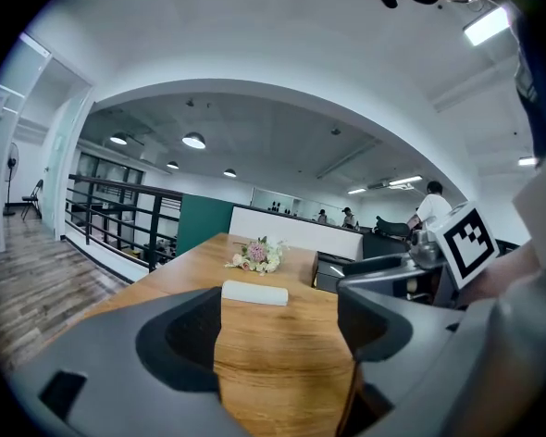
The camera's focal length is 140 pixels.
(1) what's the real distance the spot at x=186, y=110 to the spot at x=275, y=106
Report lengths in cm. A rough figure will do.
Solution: Approximately 235 cm.
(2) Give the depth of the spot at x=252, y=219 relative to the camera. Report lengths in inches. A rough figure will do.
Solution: Close to 39 in.
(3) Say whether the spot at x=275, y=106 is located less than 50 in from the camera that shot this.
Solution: no
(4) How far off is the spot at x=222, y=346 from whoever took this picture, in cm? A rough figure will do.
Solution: Close to 17 cm.
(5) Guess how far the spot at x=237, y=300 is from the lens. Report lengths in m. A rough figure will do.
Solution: The spot at x=237, y=300 sits about 0.30 m away.
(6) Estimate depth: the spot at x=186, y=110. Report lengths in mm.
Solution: The depth is 2835 mm.
